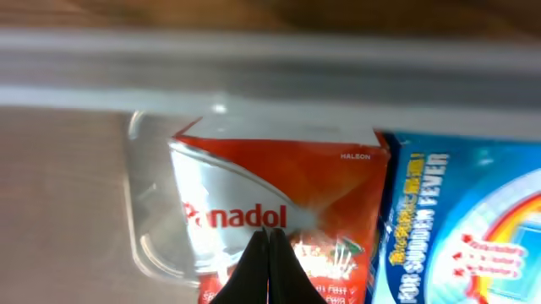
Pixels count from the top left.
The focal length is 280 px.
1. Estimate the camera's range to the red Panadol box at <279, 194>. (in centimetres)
9.0 centimetres.
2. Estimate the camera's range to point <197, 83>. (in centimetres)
12.1 centimetres.
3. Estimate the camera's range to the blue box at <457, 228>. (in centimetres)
9.4 centimetres.
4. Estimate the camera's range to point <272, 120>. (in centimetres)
11.8 centimetres.
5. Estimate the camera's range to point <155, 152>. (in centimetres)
13.3 centimetres.
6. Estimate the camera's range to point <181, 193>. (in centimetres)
9.4 centimetres.
